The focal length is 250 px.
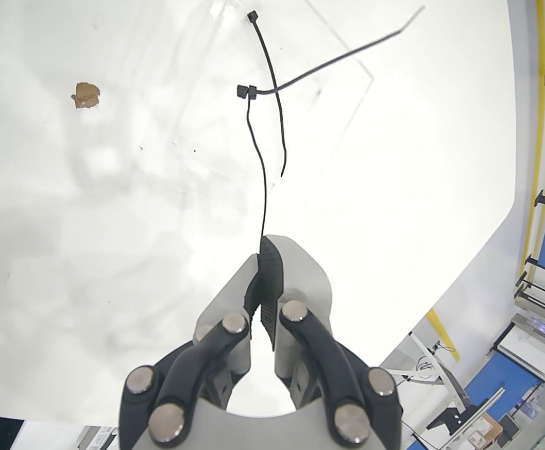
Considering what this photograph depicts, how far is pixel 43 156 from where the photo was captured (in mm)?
135

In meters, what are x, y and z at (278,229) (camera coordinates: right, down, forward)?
(0.005, 0.006, 0.229)

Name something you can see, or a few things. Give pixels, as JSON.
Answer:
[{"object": "clear sheet", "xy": [309, 36]}, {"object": "black zip tie", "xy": [265, 190]}]

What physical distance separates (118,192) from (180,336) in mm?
138

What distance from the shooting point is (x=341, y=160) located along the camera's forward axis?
9.17 inches

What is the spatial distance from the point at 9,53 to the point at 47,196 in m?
0.074

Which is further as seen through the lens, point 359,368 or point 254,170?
point 254,170

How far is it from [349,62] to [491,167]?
32.4 centimetres

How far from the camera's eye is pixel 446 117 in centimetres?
27.8

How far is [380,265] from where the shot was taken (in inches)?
13.01

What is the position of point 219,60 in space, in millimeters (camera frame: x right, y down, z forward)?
(-33, -102, 158)

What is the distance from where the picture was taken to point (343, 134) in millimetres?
223

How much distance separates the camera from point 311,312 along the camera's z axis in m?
0.079

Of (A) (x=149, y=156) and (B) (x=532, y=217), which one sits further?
(B) (x=532, y=217)

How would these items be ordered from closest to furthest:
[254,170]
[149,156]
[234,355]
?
[234,355] < [149,156] < [254,170]

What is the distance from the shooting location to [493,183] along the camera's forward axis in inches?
15.42

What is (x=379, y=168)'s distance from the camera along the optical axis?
0.260 meters

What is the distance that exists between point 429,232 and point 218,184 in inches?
12.54
